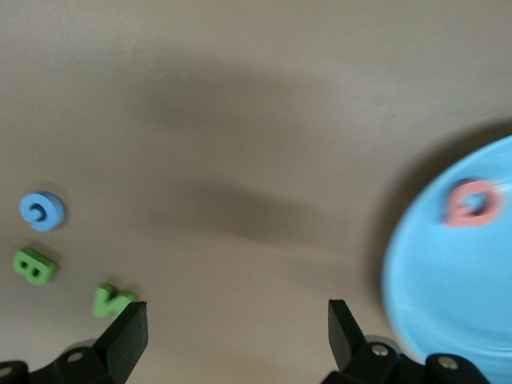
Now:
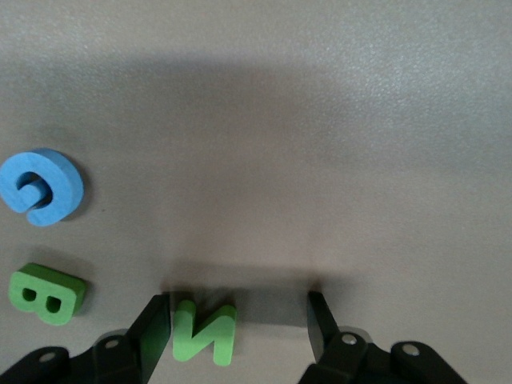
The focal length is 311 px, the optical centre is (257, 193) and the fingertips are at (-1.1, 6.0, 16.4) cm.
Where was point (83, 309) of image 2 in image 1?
[52, 278]
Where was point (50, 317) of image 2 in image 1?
[32, 279]
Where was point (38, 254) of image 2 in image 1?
[33, 243]
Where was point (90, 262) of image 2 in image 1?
[61, 253]
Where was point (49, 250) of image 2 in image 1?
[39, 243]
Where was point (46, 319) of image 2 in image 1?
[29, 280]
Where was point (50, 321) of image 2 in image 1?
[32, 281]
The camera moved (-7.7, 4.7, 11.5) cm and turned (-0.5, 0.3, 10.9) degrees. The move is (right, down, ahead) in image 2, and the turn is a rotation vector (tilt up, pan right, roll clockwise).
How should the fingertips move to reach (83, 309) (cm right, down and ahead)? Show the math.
Same point in image 1: (52, 278)
Lens distortion: small, but the shift is too small to rely on once the turn is undone
Depth by eye: about 15.4 cm
Right of the camera = (x - centre x) * depth / focal length = (83 - 257) * 15.4 / 311 = -8.6 cm
Down from the camera = (y - centre y) * depth / focal length = (309 - 193) * 15.4 / 311 = 5.7 cm
From the fingertips = (right, down, depth) - fingertips = (-8.6, 5.7, 15.4) - (-1.1, 6.0, 16.4) = (-7.5, -0.3, -1.0) cm
Would the fingertips close on that exact spot? no
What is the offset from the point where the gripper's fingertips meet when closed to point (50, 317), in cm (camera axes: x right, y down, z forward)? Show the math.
Same point in image 1: (32, 279)
Lens distortion: small
With the camera's turn undone = (32, 279) rotated by (0.5, -0.3, -10.9) degrees = (50, 318)
Shift in y = 318 - 317 = 1 px, too small to triangulate
Depth by eye: about 14.7 cm
Right of the camera = (x - centre x) * depth / focal length = (50 - 257) * 14.7 / 311 = -9.8 cm
Down from the camera = (y - centre y) * depth / focal length = (317 - 193) * 14.7 / 311 = 5.9 cm
From the fingertips = (right, down, depth) - fingertips = (-9.8, 5.9, 14.7) - (-1.1, 6.0, 16.4) = (-8.7, -0.1, -1.7) cm
Would the fingertips close on that exact spot? no
